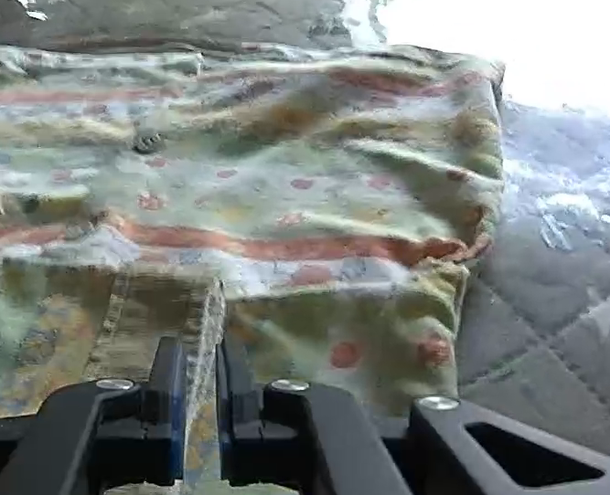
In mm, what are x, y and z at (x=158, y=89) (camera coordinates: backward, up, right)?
(-366, 88, -81)

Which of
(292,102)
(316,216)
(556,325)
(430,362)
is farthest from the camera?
(292,102)

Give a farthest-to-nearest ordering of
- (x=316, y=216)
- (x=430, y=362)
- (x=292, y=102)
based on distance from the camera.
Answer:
(x=292, y=102)
(x=316, y=216)
(x=430, y=362)

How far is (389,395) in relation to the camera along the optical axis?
7.65 inches

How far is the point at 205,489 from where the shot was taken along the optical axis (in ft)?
0.544

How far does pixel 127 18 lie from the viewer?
0.457 m

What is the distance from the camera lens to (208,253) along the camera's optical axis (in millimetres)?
257

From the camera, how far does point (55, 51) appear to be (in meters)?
0.421

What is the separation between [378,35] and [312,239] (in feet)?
0.672

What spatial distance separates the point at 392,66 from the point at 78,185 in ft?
0.569

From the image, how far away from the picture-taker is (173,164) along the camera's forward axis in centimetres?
30.7

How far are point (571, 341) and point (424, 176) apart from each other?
0.312 ft

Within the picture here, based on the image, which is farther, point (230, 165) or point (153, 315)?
point (230, 165)

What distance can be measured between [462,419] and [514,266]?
0.171 m

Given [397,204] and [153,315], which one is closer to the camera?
[153,315]

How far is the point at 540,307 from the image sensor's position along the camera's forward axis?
0.233 m

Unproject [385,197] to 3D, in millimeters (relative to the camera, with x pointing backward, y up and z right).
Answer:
(-278, 20, 33)

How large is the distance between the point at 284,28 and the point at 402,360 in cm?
28.7

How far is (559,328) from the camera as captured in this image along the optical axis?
0.225 m

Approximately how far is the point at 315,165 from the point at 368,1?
0.213m

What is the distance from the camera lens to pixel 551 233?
26.3 cm

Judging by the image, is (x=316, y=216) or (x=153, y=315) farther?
(x=316, y=216)

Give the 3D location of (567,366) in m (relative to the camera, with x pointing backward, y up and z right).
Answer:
(-0.212, -0.040, 0.088)
